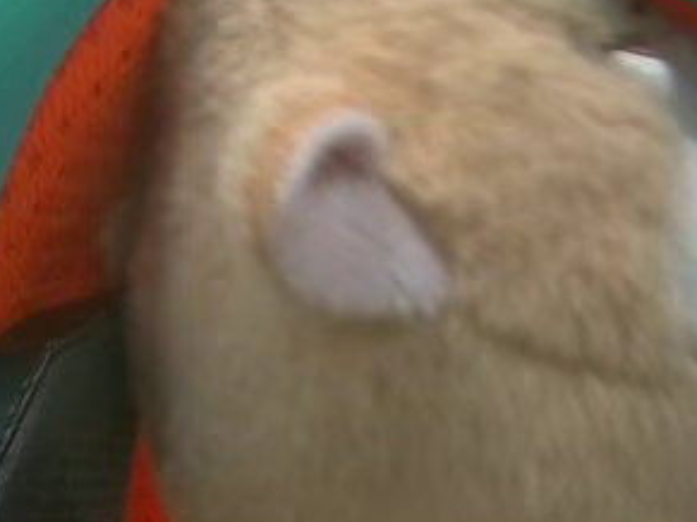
(1) Where in the image do you see the hamster, and how far from the camera (in centimeters)?
Solution: x=492, y=314, 7.0 cm
(2) Pixel x=523, y=518 — depth? (Unit: centimeters) Digits only.
Solution: 7.2
(3) Please report the distance between the lens and pixel x=82, y=326. (Unit: centimeters) Digits only.
Solution: 8.0
